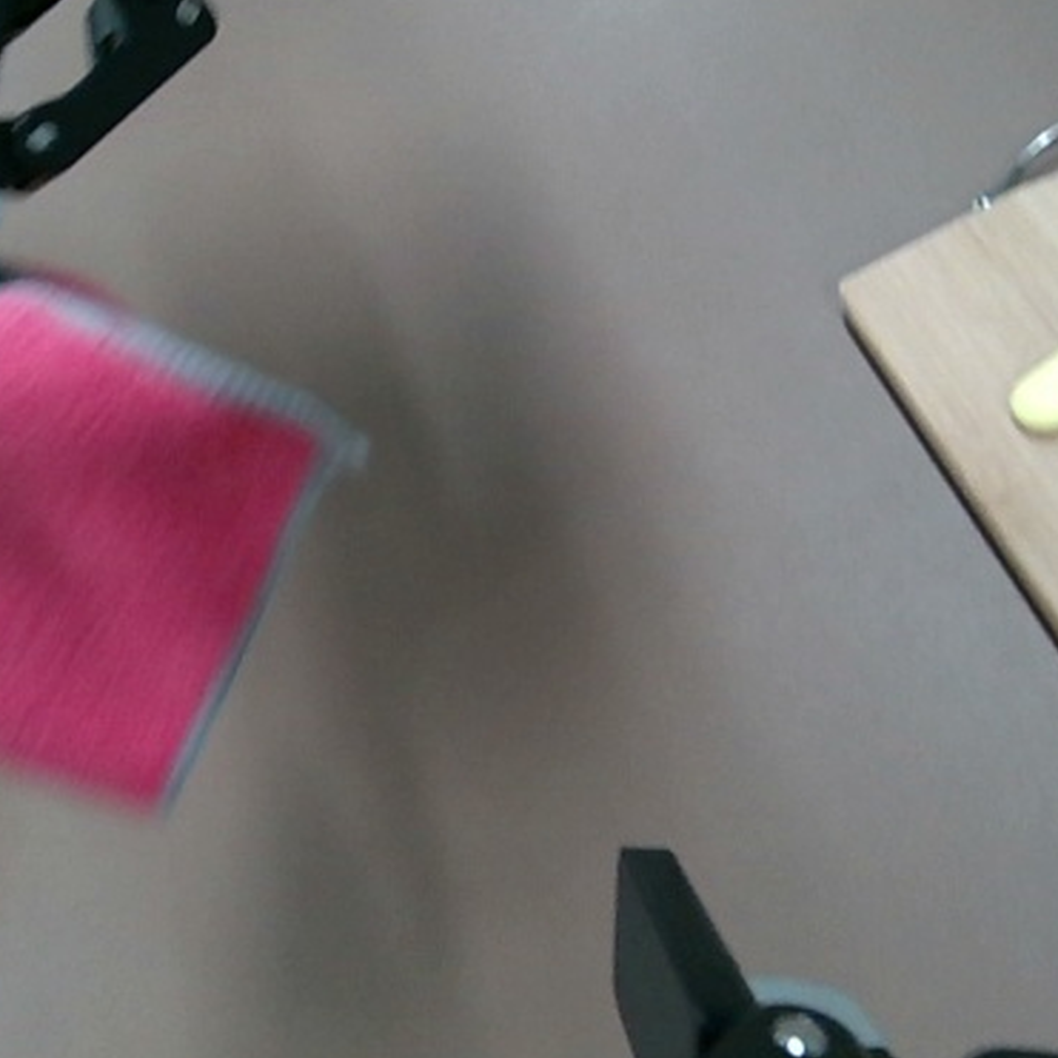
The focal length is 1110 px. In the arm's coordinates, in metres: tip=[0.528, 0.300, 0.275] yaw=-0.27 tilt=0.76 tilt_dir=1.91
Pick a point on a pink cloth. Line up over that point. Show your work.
Pink cloth: pixel (55, 500)
Going straight down, the gripper lands at: (718, 964)
Gap right in the image ≈ -0.060 m
Gap up in the image ≈ 0.076 m
Image right, in the arm's axes = (cos(yaw), sin(yaw)) = (cos(-0.27), sin(-0.27)) = (0.964, -0.267)
Image up, in the arm's axes = (-sin(yaw), cos(yaw)) = (0.267, 0.964)
Move = gap right * image right + gap up * image up = -0.060 * (0.964, -0.267) + 0.076 * (0.267, 0.964) = (-0.038, 0.089) m
New position = tip + move = (0.528, 0.300) + (-0.038, 0.089) = (0.490, 0.389) m
Distance to move = sqrt((-0.038)^2 + 0.089^2) = 0.097 m
Lined up before the move (within 0.02 m)? 0.097 >= 0.02, so no
